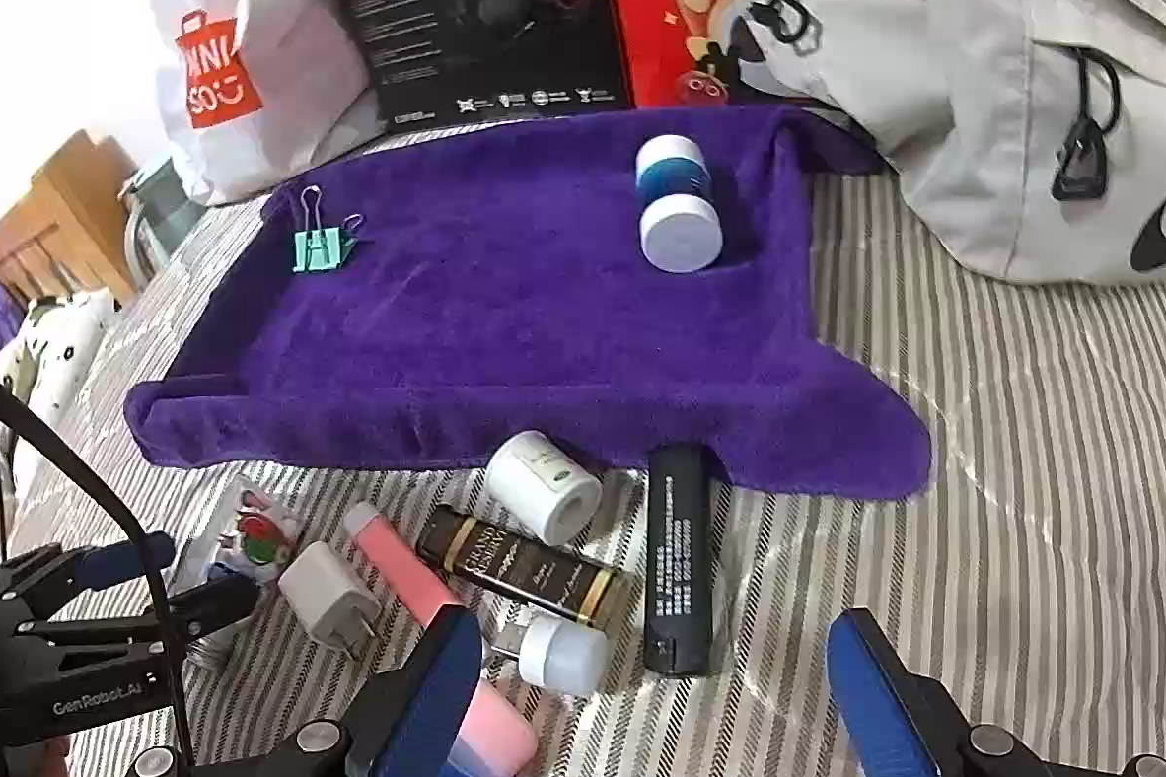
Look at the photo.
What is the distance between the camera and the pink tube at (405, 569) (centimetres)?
roughly 20.4 centimetres
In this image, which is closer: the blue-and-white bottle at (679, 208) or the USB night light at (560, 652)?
the USB night light
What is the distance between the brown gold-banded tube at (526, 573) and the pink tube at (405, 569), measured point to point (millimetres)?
roughly 47 millimetres
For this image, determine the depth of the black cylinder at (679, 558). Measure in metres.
roughly 0.191 metres
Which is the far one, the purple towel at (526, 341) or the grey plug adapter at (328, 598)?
the purple towel
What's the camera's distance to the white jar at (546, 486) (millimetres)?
roughly 196 millimetres
